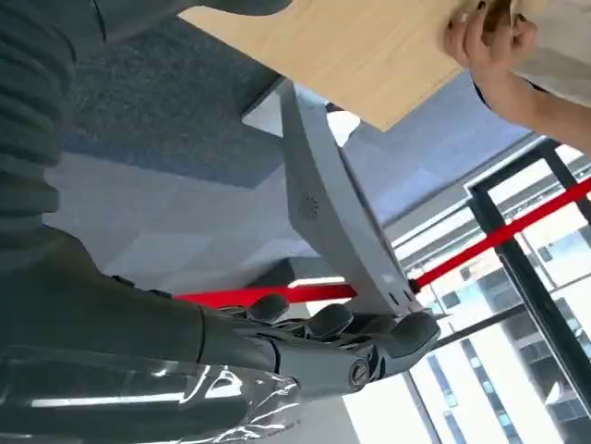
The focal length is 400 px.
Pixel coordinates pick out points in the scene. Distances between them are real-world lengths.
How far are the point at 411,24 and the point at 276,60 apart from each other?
169mm

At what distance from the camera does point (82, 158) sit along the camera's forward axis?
1.636m

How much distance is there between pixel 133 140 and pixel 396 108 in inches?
51.66

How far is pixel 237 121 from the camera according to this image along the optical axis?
1736 millimetres

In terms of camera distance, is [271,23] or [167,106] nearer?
[271,23]

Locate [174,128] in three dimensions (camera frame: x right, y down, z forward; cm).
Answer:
(-48.5, -37.8, 165.8)

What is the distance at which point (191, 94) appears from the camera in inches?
60.28

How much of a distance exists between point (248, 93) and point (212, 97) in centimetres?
14.1

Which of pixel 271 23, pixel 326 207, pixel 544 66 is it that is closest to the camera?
pixel 271 23

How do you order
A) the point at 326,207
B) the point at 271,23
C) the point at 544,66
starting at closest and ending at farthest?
the point at 271,23, the point at 544,66, the point at 326,207

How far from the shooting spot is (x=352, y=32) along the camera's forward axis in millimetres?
453

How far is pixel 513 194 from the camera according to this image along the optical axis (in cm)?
319.6

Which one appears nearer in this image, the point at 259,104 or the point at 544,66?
the point at 544,66

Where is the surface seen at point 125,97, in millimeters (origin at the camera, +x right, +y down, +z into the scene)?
(-594, -436, 1453)

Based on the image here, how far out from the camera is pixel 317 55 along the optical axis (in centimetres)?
46.6

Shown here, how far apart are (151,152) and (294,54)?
1.421 meters

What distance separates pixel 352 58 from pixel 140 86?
115.2cm

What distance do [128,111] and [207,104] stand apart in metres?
0.283

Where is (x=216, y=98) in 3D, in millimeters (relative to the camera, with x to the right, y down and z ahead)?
(-303, -479, 1584)

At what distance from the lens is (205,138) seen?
1.769 m

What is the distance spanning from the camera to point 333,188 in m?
1.435

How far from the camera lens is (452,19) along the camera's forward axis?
1.570 feet
